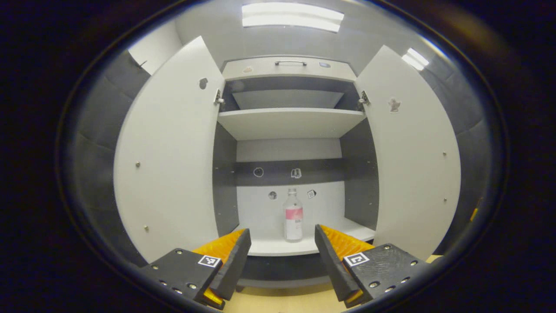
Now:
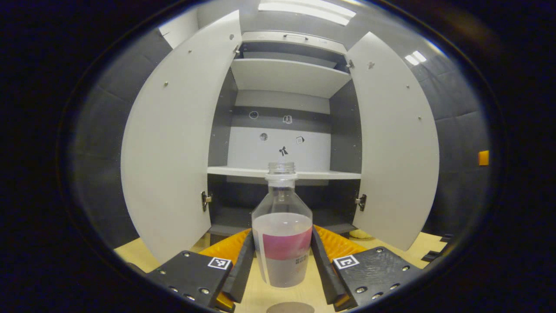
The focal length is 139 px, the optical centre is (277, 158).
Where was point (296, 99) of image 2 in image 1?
[302, 145]
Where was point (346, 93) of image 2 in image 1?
[360, 135]
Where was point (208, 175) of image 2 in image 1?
hidden
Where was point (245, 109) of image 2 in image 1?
[248, 166]
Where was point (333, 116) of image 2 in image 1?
[346, 159]
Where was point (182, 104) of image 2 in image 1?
[173, 225]
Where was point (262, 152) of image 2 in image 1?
[273, 213]
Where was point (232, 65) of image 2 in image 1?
[220, 120]
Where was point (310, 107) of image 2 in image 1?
[319, 152]
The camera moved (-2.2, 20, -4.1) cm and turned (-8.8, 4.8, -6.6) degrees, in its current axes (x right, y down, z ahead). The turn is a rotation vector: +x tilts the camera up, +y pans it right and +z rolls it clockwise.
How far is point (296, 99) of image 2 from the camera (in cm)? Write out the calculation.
Match in image 1: (302, 145)
Lens distortion: too large to triangulate
Depth by eye ~ 65.8 cm
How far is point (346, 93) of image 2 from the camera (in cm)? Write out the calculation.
Match in image 1: (360, 135)
Lens distortion: too large to triangulate
Depth by eye ~ 49.3 cm
